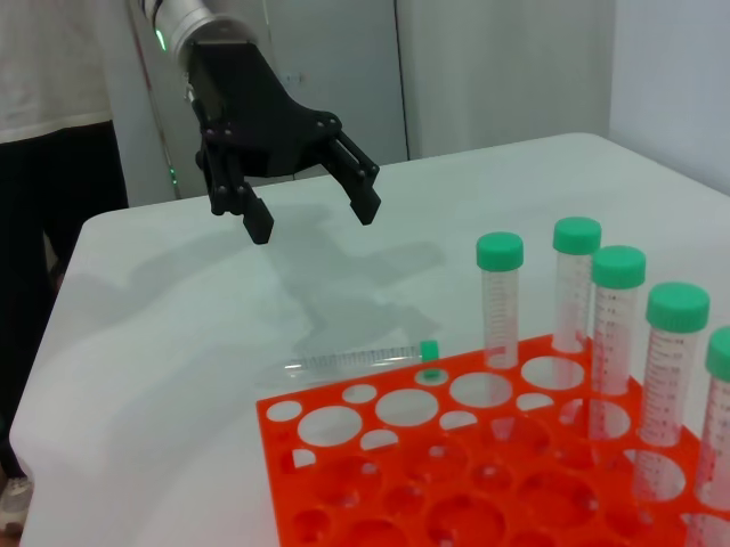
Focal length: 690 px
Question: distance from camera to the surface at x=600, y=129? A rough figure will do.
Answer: 40 in

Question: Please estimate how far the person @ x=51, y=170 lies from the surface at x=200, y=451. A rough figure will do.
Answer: 38 in

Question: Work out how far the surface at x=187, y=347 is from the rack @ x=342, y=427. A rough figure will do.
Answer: 6 in

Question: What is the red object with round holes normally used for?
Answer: Holding tubes upright

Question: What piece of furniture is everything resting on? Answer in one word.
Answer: Table

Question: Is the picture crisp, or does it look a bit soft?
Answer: It looks a bit soft, with fine details slightly blurred.

